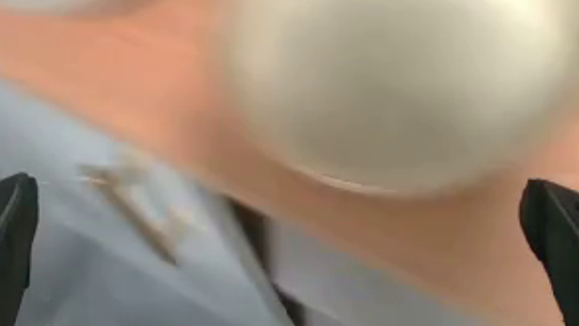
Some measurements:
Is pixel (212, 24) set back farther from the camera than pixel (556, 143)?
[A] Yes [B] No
[A] Yes
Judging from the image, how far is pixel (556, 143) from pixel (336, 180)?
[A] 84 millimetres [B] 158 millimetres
[A] 84 millimetres
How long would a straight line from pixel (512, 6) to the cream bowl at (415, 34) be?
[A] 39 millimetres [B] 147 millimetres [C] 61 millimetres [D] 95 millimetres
[A] 39 millimetres
